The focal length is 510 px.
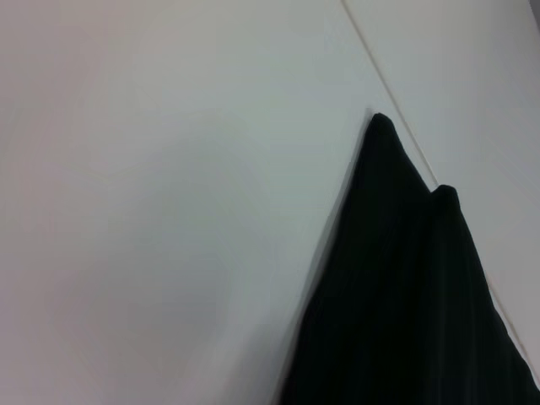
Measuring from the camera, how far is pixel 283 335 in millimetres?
202

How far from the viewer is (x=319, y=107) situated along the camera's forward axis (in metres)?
0.25

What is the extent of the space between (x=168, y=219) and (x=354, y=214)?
0.12 metres

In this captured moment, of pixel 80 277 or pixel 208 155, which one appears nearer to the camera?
pixel 80 277

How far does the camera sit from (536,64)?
69.5 centimetres

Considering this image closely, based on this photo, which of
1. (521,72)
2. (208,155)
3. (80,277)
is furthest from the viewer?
(521,72)

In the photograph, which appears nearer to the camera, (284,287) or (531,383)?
(284,287)

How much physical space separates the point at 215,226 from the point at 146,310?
4.1 cm

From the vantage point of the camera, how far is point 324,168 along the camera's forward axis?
24.6cm

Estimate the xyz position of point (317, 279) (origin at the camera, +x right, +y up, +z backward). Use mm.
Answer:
(23, -33, -226)

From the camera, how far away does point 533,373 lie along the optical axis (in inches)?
17.98

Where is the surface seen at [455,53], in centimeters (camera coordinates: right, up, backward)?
(15.8, 12.6, -42.8)

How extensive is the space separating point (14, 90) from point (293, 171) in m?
0.12

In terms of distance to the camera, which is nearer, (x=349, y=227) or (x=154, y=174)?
(x=154, y=174)

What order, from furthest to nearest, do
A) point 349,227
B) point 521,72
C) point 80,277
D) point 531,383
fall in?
1. point 521,72
2. point 531,383
3. point 349,227
4. point 80,277

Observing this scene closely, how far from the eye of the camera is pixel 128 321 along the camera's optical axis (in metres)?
0.15

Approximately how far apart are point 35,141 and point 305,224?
0.400 ft

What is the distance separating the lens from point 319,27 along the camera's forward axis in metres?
0.26

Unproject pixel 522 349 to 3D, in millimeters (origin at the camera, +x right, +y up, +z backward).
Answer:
(221, -124, -445)

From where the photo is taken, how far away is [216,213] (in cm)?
18.3

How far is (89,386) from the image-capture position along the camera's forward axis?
136mm

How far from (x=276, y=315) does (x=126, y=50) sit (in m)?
0.11

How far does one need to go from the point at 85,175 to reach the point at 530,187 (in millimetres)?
533
